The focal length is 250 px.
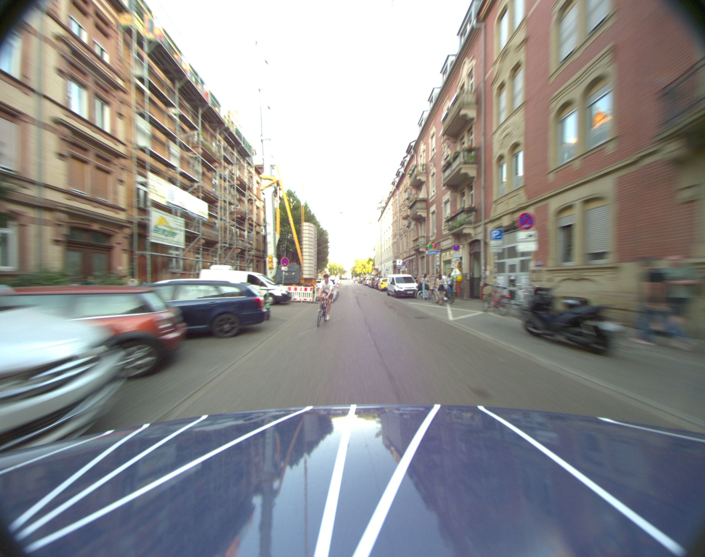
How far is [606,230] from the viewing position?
24.2 feet

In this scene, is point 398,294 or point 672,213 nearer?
point 672,213

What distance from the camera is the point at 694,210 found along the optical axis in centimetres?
527

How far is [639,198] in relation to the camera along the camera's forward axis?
6402mm

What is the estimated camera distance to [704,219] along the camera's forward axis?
5131 millimetres

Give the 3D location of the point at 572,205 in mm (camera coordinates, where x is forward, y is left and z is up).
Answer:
(8349, -7357, 2540)

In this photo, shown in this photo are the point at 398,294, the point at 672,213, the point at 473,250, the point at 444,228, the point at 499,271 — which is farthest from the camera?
the point at 444,228

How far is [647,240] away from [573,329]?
4.16m

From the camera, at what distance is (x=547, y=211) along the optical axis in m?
9.33

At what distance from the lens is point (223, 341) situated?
6.29 meters

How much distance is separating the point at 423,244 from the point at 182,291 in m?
22.5

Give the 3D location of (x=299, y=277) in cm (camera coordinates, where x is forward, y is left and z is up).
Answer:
(1860, 409, 33)

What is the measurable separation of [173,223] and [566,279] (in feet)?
68.2

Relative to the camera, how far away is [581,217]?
801 centimetres

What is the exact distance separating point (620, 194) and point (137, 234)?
21.6 m

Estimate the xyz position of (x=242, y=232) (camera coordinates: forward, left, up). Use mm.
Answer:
(28706, 12888, 5662)

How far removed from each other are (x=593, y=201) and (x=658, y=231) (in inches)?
83.8

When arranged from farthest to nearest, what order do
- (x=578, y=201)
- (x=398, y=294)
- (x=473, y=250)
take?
(x=398, y=294)
(x=473, y=250)
(x=578, y=201)

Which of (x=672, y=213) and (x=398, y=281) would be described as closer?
(x=672, y=213)

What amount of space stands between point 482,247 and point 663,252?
322 inches

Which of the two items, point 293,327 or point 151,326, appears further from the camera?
point 293,327

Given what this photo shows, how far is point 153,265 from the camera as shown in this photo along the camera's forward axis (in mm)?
16164

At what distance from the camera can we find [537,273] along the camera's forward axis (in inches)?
388
